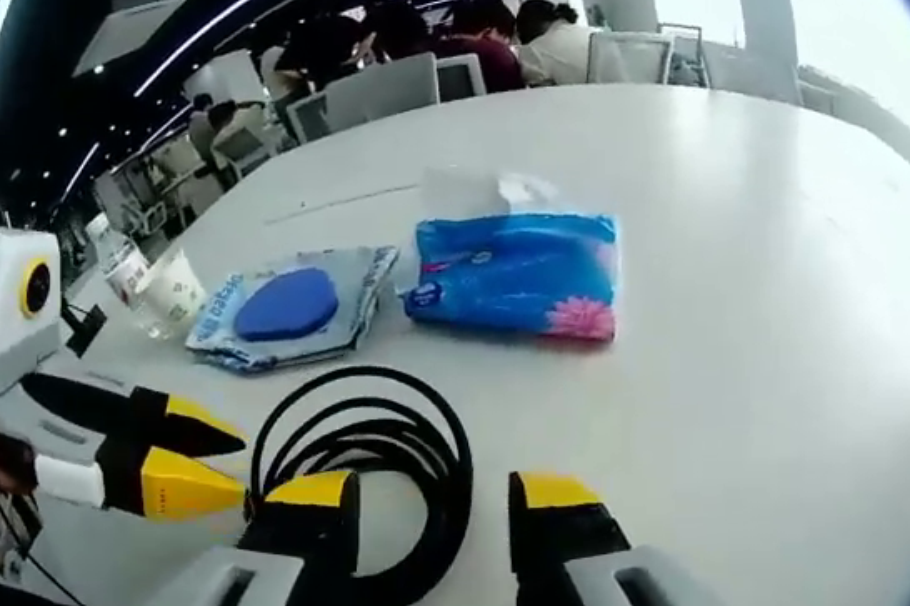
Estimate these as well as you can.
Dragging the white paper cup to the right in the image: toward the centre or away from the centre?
Toward the centre.

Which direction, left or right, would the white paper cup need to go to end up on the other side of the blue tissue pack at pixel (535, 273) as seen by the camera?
Right.

